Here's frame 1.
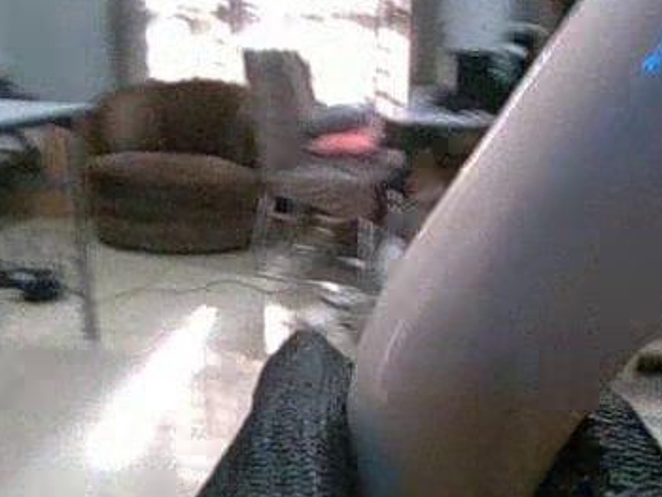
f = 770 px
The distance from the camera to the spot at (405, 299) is 2.9 in.
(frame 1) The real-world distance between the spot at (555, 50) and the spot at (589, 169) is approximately 0.5 in.
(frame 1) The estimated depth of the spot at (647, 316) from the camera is 2.5 in.
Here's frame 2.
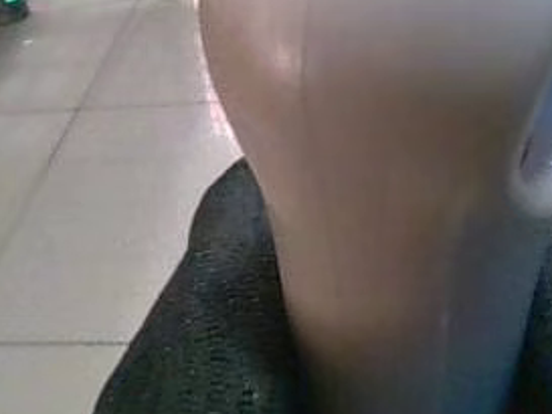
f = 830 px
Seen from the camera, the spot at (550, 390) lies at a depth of 2.8 in.
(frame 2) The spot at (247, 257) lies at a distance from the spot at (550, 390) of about 1.1 in.
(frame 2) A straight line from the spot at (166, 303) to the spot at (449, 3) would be 1.5 in long.
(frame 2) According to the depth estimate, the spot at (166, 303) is 3.1 in from the camera.
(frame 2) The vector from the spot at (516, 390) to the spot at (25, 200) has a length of 47.3 in.
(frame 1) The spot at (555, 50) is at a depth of 2.7 in.
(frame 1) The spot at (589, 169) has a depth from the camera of 2.5 in.
